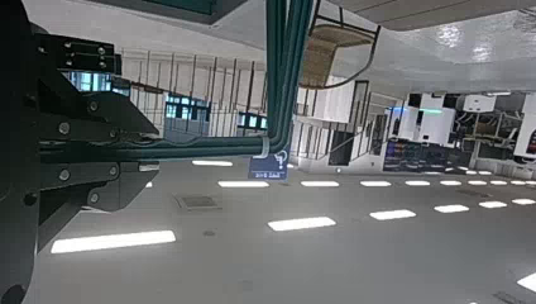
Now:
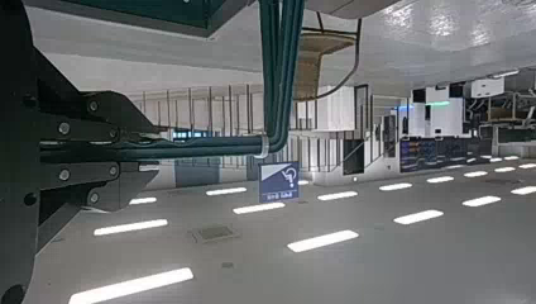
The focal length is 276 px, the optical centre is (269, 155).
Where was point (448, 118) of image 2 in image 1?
[437, 126]
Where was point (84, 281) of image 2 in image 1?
[66, 230]
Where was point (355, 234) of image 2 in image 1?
[333, 222]
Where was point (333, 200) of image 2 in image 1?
[314, 187]
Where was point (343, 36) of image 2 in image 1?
[362, 32]
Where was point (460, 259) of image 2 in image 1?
[424, 257]
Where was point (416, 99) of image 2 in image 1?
[411, 103]
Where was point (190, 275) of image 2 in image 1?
[172, 238]
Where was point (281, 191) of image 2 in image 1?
[269, 171]
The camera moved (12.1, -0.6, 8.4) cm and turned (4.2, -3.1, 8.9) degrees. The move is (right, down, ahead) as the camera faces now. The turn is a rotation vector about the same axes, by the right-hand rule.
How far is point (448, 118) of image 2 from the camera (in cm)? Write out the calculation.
Same point in image 1: (437, 126)
Lens distortion: small
Without the rotation = (437, 126) rotated by (-4.2, 3.1, -8.9) degrees = (451, 118)
Disparity in x = 451 - 448 = 3 px, too small to triangulate
Estimated depth: about 539.7 cm
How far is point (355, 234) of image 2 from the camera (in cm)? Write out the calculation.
Same point in image 1: (333, 222)
Lens distortion: small
Without the rotation = (333, 222) rotated by (-4.2, 3.1, -8.9) degrees = (362, 233)
Disparity in x = 362 - 355 = 7 px, too small to triangulate
Estimated depth: about 435.9 cm
